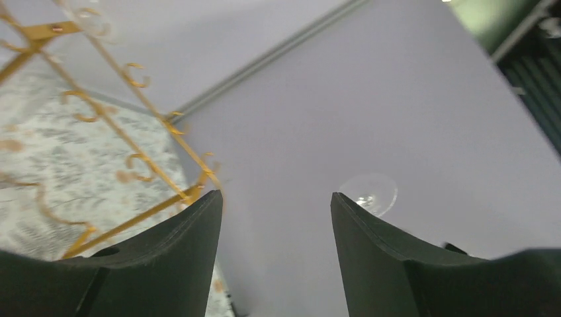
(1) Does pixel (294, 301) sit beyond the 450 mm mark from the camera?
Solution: yes
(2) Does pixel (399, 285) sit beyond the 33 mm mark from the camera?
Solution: yes
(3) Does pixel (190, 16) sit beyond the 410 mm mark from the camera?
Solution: yes
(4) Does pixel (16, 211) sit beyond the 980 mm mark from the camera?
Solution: no
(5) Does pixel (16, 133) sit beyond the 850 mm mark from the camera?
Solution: no
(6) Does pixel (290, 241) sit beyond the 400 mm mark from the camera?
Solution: yes
